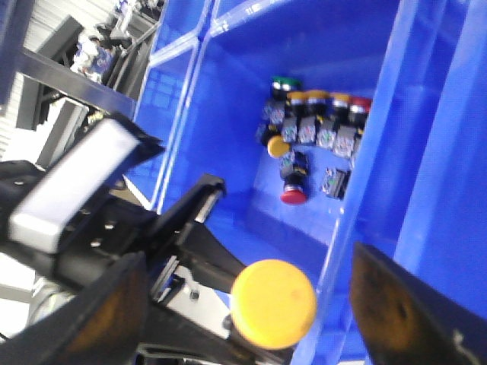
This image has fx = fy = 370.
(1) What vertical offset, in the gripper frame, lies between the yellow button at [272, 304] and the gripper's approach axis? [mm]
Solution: Down by 40 millimetres
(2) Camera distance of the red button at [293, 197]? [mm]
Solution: About 525 millimetres
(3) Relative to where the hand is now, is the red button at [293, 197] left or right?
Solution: Right
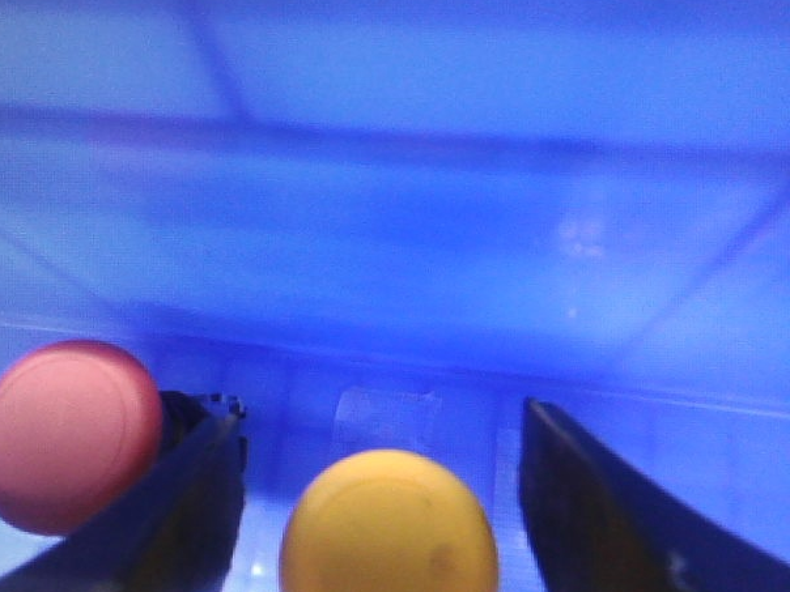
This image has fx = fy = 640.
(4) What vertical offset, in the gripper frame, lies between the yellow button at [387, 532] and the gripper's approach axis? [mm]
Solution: Down by 7 millimetres
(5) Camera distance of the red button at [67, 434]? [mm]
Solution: About 124 millimetres
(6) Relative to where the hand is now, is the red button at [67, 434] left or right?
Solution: Left
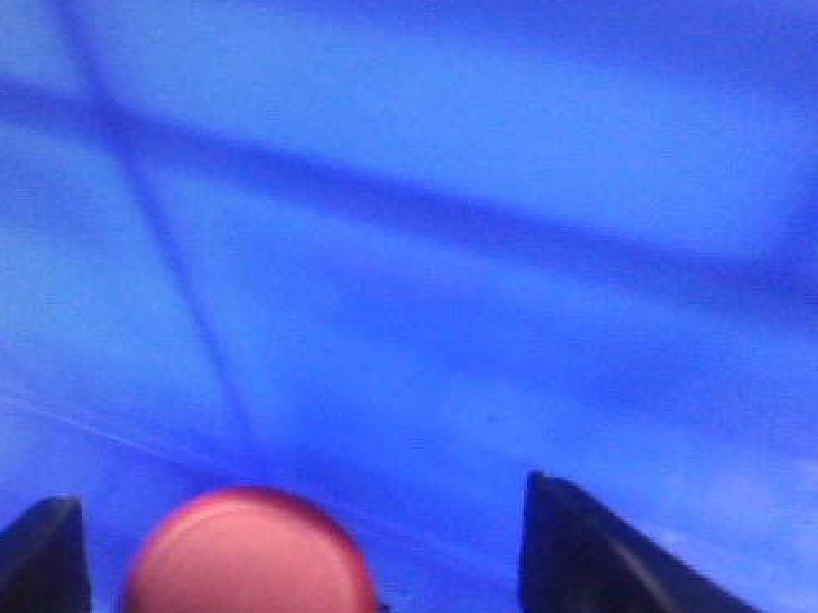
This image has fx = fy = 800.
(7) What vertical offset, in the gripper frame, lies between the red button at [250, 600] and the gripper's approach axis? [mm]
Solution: Down by 5 millimetres
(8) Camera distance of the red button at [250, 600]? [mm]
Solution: About 113 millimetres
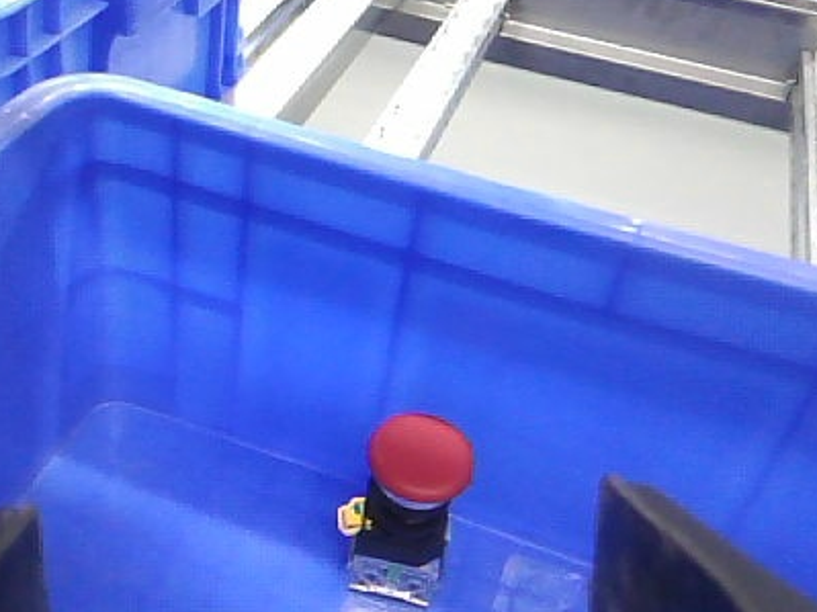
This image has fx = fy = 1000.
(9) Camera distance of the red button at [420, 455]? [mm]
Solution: About 347 millimetres
